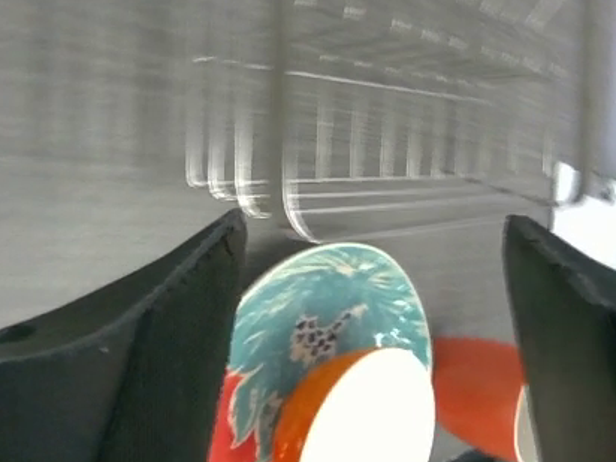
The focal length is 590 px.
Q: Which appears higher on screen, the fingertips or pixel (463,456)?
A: the fingertips
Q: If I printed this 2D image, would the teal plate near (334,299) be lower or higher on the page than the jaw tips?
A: lower
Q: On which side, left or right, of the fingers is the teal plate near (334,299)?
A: left
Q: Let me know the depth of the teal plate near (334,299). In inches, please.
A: 15.1
